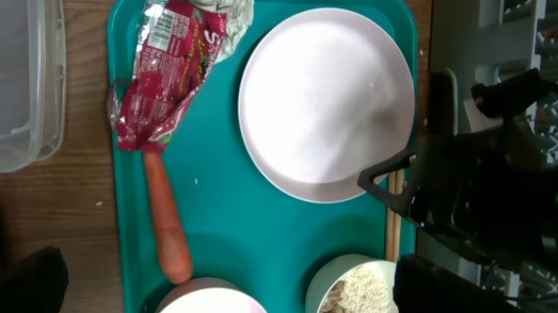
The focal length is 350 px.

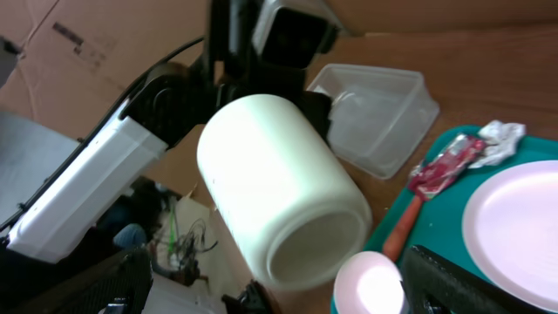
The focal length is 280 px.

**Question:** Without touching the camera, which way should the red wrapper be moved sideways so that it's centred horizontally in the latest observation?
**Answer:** left

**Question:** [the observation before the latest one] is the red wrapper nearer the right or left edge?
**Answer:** left

